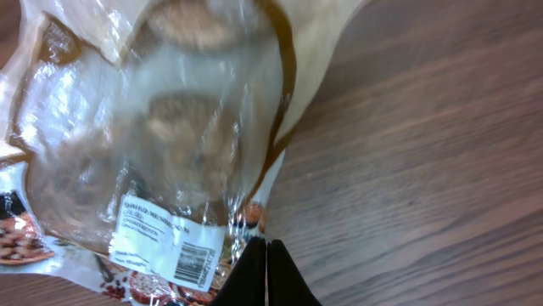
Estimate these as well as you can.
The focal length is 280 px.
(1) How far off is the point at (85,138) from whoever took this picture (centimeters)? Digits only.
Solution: 13.2
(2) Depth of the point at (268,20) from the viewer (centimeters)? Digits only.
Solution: 11.6
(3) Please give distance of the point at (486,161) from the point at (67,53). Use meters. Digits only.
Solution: 0.198
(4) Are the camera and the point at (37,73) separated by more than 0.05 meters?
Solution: Yes
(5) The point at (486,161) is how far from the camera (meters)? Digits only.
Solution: 0.127
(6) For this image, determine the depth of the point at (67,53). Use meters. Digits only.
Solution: 0.122
